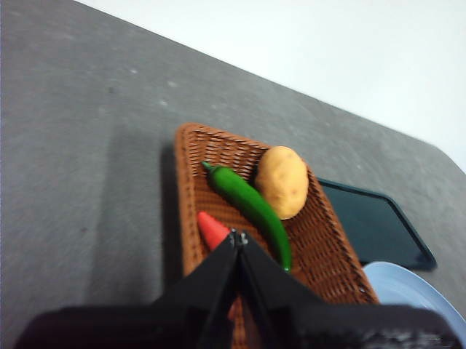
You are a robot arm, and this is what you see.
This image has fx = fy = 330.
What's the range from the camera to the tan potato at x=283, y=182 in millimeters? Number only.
388
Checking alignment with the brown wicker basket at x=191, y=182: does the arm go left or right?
left
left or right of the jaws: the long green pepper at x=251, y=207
right
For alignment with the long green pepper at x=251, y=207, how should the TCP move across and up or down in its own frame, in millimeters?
right by 15, then down by 97
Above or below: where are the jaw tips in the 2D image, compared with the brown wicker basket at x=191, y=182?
below
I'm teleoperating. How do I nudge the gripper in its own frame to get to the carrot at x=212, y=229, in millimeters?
left by 26, then down by 95, then forward by 175
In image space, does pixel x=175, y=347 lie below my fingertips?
yes
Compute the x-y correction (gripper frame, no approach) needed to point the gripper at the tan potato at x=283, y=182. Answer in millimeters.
right by 53, then down by 73
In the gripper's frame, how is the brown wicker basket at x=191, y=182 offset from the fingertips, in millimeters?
left by 45, then down by 46, then forward by 178
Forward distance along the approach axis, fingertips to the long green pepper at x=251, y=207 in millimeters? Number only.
229
